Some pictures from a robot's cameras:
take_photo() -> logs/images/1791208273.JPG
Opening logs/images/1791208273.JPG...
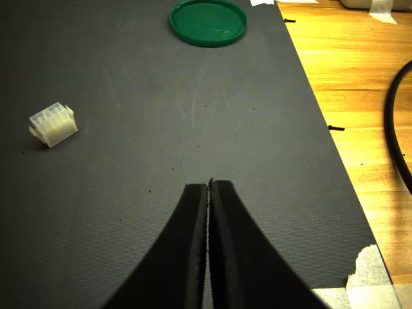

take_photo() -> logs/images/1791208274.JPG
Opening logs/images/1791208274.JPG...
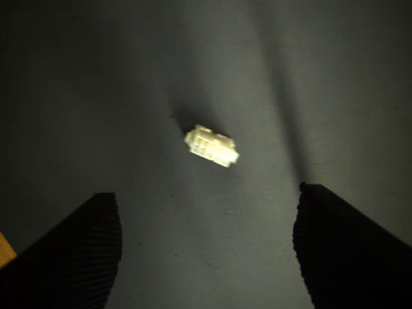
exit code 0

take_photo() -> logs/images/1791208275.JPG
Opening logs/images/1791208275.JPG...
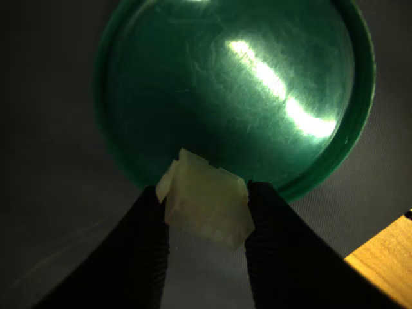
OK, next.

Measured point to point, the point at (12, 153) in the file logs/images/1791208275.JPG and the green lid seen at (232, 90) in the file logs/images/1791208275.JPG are 0.09 m apart.
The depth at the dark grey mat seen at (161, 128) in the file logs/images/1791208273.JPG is 0.34 m.
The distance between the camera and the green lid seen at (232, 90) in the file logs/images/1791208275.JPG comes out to 0.15 m.
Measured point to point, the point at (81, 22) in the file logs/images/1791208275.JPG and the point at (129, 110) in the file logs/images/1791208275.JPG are 0.03 m apart.
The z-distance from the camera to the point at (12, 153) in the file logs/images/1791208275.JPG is 0.15 m.
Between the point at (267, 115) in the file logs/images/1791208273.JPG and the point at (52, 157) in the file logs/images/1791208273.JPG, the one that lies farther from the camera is the point at (267, 115) in the file logs/images/1791208273.JPG.
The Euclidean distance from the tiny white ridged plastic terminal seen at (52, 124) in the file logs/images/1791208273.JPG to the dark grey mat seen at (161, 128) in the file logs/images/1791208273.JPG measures 0.09 m.
